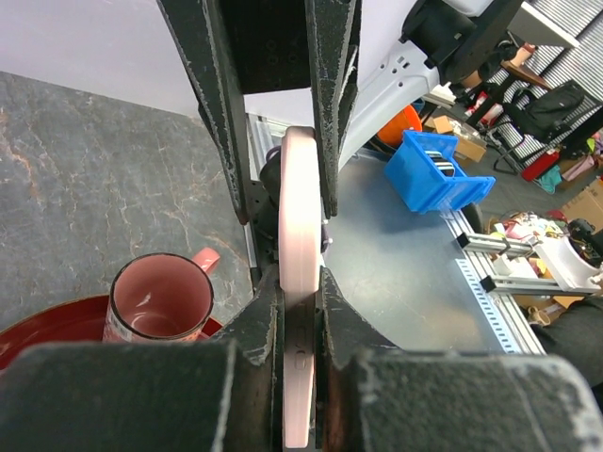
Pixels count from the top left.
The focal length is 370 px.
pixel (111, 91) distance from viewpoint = 652 mm
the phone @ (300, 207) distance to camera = 104 mm
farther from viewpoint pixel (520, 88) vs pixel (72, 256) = Pixel (520, 88)
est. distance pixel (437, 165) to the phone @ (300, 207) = 806 mm
